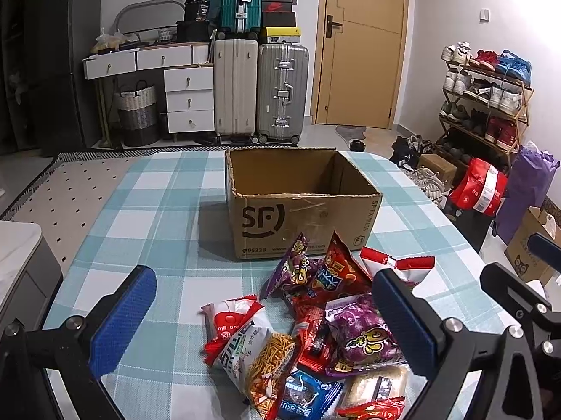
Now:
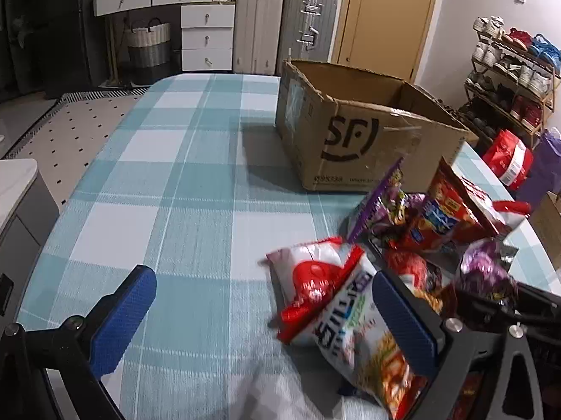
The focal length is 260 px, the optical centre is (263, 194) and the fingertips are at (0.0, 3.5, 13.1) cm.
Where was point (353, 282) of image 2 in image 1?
[243, 326]
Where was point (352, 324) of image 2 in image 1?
[237, 353]
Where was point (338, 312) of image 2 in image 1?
[231, 345]
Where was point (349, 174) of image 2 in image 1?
[270, 246]
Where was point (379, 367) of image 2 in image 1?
[249, 381]
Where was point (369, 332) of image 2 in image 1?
[246, 359]
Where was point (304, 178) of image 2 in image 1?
[236, 251]
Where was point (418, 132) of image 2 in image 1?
[324, 207]
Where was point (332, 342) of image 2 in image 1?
[227, 363]
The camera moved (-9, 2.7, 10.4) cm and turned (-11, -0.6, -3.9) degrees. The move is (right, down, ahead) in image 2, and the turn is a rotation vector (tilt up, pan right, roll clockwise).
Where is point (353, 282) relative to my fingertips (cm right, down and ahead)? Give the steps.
Same point in image 1: (243, 326)
Lens distortion: too large to triangulate
Depth ≈ 16.9 cm
Right of the camera ≈ 6.3 cm
Down from the camera ≈ 6.2 cm
From the fingertips = (right, down, depth) − fingertips = (6.3, 6.2, 16.9) − (0.0, 3.5, 13.1) = (6.3, 2.7, 3.8) cm
Between the fingers? no
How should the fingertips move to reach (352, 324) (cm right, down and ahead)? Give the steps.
Same point in image 1: (237, 353)
Lens distortion: too large to triangulate
Depth ≈ 14.7 cm
Right of the camera ≈ 5.8 cm
Down from the camera ≈ 8.5 cm
From the fingertips = (right, down, depth) − fingertips = (5.8, 8.5, 14.7) − (0.0, 3.5, 13.1) = (5.8, 5.0, 1.6) cm
Between the fingers? no
